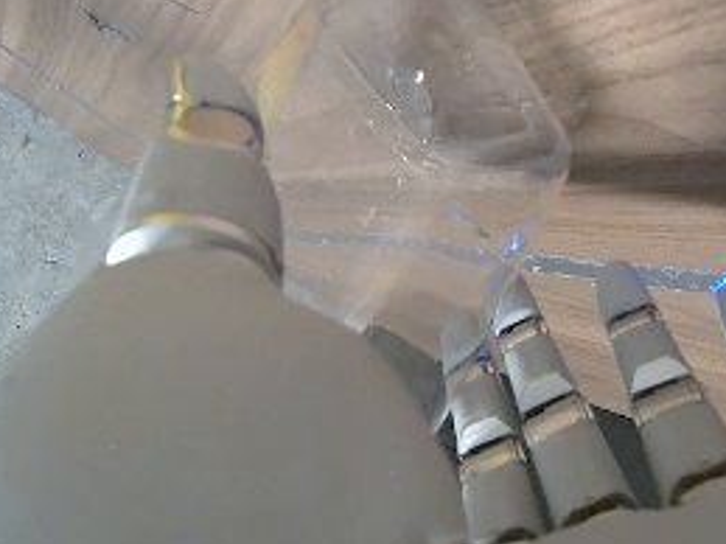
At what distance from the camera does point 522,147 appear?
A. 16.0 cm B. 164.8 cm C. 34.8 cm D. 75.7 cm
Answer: A
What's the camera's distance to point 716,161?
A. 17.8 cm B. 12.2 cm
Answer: A
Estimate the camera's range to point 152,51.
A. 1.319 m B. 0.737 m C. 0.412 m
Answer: C
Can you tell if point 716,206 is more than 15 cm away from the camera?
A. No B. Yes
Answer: B
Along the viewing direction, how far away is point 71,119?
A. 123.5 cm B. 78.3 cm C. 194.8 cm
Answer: B
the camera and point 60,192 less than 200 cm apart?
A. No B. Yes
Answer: B
